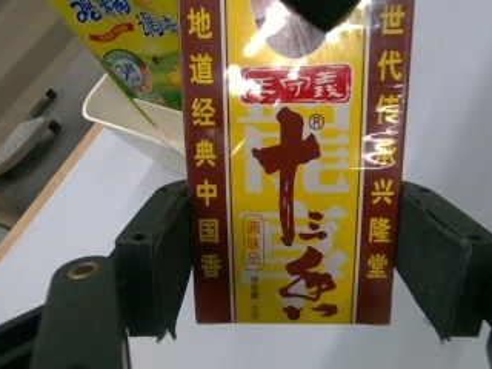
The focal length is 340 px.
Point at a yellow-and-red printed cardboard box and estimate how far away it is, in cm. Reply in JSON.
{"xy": [295, 88], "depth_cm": 8.1}
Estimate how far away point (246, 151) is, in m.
0.083
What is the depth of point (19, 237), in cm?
38.8
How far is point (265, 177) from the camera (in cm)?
8.4
